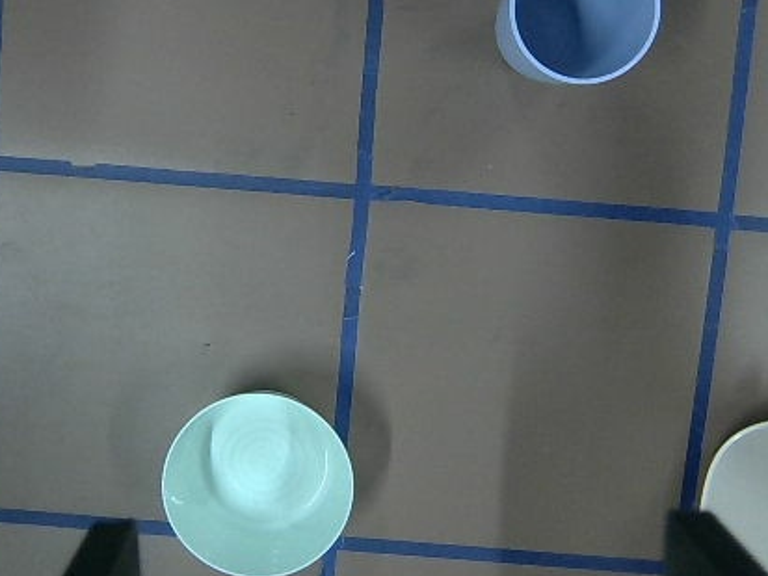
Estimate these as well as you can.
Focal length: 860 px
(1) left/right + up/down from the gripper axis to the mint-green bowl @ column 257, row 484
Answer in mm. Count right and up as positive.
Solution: [-66, -158]
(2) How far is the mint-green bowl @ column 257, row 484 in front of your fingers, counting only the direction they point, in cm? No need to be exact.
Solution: 40
